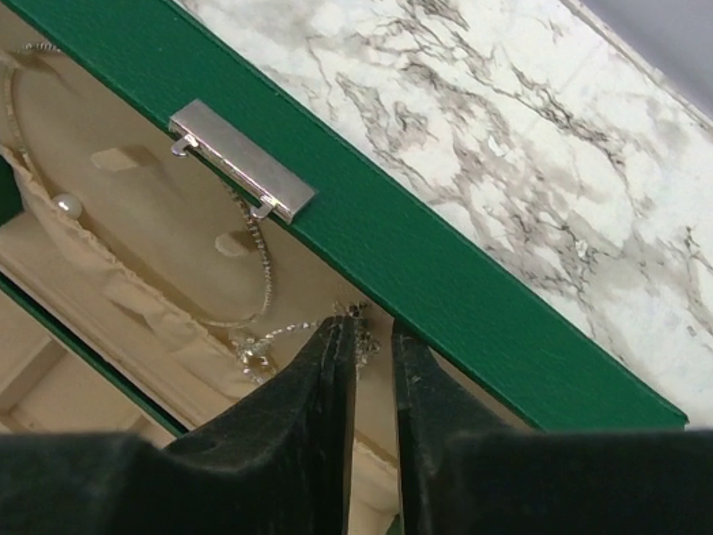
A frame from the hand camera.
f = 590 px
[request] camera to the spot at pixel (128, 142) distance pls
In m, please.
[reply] 0.177 m
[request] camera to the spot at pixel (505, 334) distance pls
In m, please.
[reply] 0.131 m
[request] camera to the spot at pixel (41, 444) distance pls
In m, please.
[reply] 0.035 m
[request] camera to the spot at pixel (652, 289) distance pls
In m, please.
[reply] 0.374 m
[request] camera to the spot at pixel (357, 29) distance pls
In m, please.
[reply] 0.389 m
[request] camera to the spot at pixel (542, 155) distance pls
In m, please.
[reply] 0.386 m
